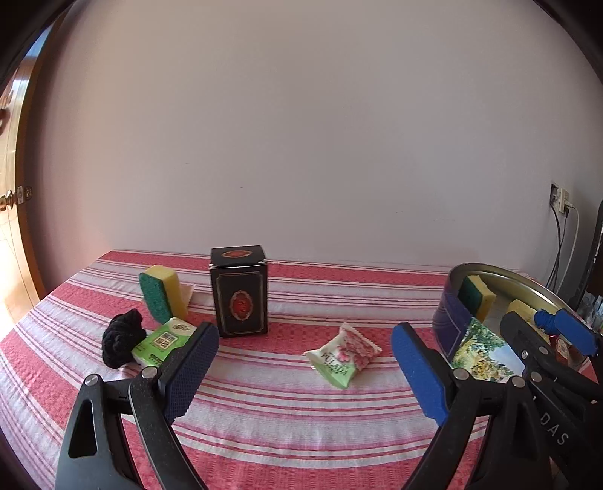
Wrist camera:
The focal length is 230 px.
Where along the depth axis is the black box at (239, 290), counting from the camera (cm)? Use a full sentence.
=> The range from the camera to the black box at (239, 290) is 20.8 centimeters.
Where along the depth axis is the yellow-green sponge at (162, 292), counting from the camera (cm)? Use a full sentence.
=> The range from the camera to the yellow-green sponge at (162, 292) is 20.5 centimeters.
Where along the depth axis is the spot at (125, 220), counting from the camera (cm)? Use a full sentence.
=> The range from the camera to the spot at (125, 220) is 41.4 centimeters.
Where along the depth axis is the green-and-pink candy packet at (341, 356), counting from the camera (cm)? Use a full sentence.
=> The range from the camera to the green-and-pink candy packet at (341, 356) is 19.9 centimeters.
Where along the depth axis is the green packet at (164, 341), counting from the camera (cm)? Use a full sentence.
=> The range from the camera to the green packet at (164, 341) is 17.9 centimeters.
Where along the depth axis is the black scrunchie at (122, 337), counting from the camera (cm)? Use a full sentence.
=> The range from the camera to the black scrunchie at (122, 337) is 15.6 centimeters.
